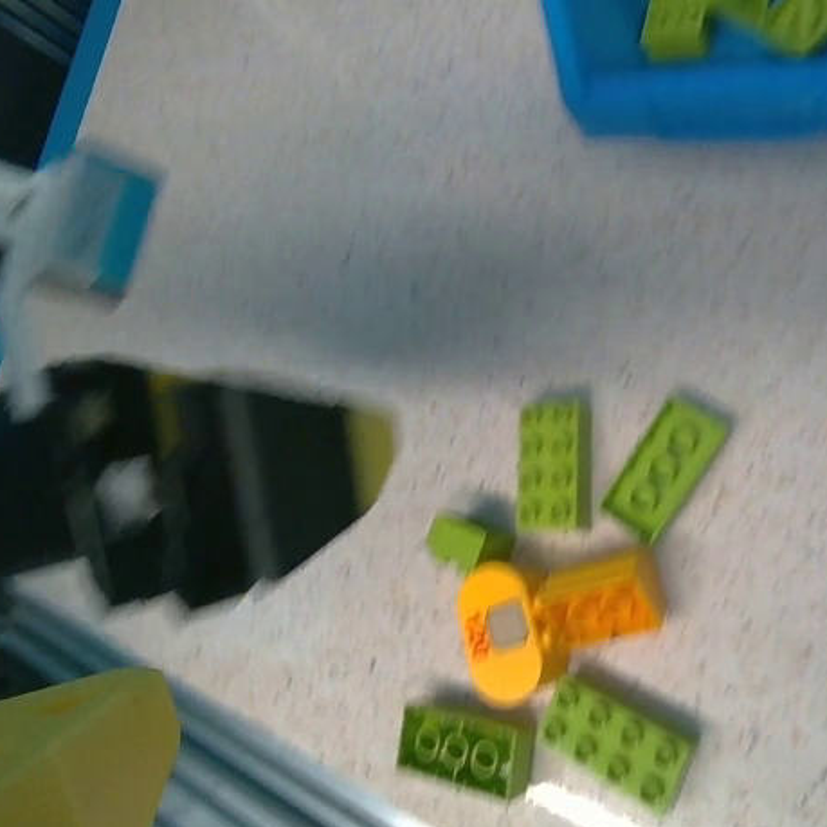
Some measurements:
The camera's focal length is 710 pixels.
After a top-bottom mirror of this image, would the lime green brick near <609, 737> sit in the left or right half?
right
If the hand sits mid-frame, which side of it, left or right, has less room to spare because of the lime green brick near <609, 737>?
right
